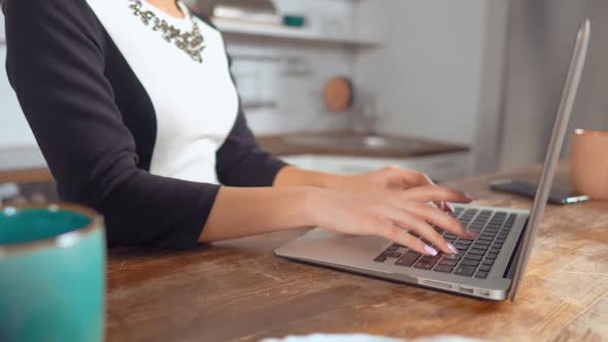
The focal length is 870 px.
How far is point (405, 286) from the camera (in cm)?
87.2
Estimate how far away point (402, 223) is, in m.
0.90
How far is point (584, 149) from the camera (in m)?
1.21
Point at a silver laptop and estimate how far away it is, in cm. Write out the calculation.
Position in the image: (473, 258)
Edges: (288, 258), (575, 97)
Apparent size = sqrt((575 - 288)**2 + (258 - 97)**2) = 329 px
Real size ~ 33.9 cm
Depth = focal length * real size / apparent size = 870 * 33.9 / 329 = 89.6 cm
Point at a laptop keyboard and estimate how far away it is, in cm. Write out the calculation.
Position in the image: (467, 248)
Edges: (374, 261), (512, 227)
Apparent size = sqrt((512 - 374)**2 + (261 - 227)**2) = 142 px
Real size ~ 15.0 cm
Depth = focal length * real size / apparent size = 870 * 15.0 / 142 = 91.9 cm
